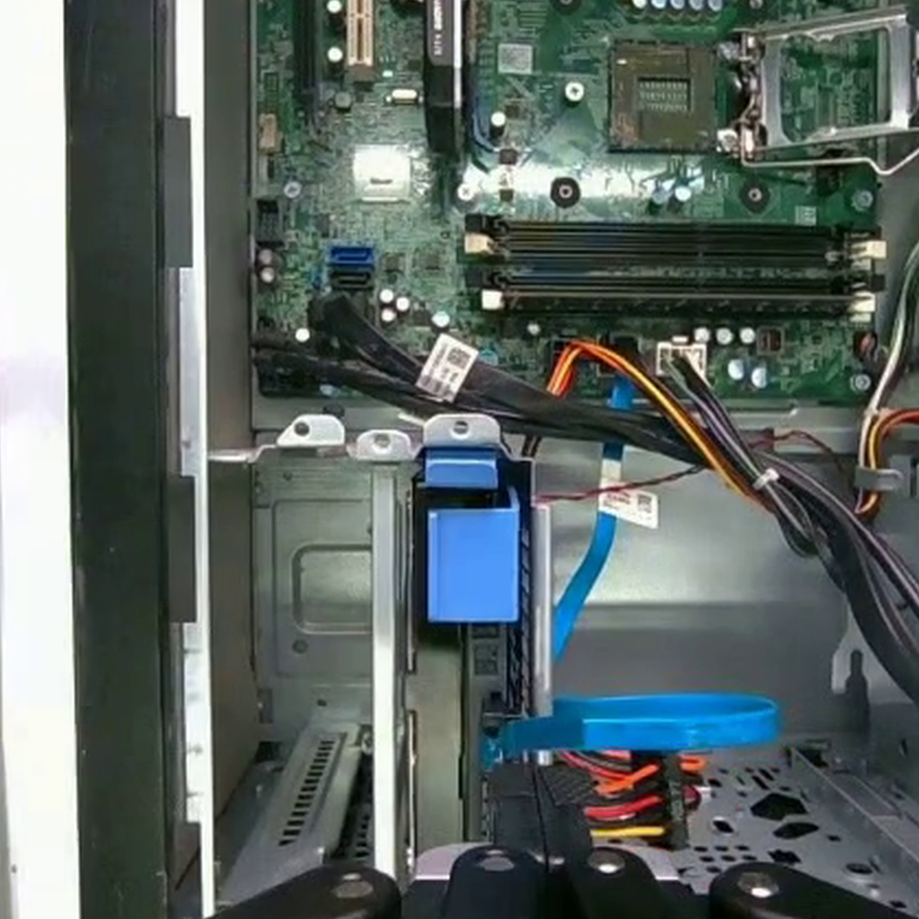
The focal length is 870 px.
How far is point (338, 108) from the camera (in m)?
0.332
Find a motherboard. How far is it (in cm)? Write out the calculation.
Position in the image: (496, 137)
Edges: (255, 169), (871, 169)
Span in the image = 871 - 255 = 616 px
Actual span ≈ 24.1 cm
Distance = focal length · actual span / span in the image = 870 · 24.1 / 616 = 34.0 cm
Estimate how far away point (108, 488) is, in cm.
18.1
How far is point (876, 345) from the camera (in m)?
0.342
